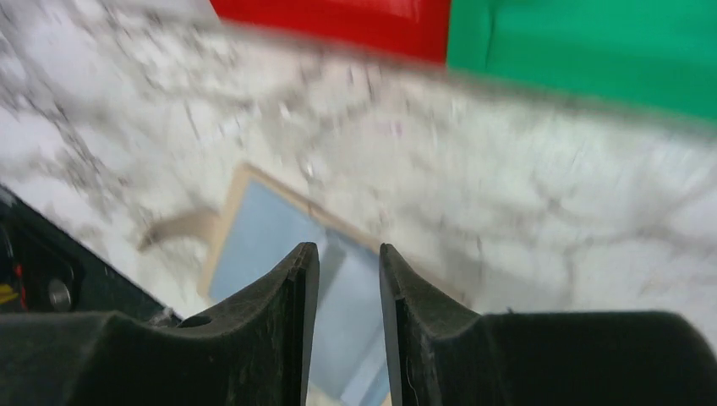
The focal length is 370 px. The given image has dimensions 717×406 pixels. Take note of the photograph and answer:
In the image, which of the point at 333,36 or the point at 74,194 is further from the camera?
the point at 74,194

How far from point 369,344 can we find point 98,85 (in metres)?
0.275

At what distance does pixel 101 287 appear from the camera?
31.1 cm

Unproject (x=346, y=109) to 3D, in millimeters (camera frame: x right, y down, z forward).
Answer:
(-8, -53, 205)

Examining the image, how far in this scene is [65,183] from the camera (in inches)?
12.18

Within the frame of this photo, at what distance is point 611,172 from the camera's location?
0.532 feet

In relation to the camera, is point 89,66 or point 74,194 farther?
point 74,194

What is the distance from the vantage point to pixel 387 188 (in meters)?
0.202

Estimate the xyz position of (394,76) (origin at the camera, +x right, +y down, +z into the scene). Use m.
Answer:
(0.018, -0.067, 0.192)

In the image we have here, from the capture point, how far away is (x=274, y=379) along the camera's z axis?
0.076 m

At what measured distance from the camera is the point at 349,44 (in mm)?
167

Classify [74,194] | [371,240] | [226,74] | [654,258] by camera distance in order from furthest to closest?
1. [74,194]
2. [226,74]
3. [371,240]
4. [654,258]

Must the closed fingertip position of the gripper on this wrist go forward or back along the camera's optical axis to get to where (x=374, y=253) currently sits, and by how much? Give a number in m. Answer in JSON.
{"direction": "forward", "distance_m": 0.061}

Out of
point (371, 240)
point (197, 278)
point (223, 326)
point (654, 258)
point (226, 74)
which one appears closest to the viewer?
point (223, 326)

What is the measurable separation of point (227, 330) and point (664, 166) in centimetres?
18.2

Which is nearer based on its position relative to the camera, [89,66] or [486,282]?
[486,282]

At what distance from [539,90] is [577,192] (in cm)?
5.1

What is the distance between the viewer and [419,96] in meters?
0.189

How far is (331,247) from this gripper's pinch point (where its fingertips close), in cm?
7.1

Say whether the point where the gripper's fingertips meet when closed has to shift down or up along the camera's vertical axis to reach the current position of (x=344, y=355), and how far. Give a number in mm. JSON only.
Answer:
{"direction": "down", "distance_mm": 75}

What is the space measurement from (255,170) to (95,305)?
0.216m

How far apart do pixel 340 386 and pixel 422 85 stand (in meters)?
0.187

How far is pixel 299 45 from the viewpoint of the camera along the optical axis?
0.210m

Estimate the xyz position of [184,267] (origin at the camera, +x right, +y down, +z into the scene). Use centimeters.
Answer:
(-13.0, 4.6, 27.0)

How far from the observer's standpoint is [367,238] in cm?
21.0

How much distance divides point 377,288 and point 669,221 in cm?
14.2

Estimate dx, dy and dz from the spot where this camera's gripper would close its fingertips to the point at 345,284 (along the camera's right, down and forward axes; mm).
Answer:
(-4, 29, 70)
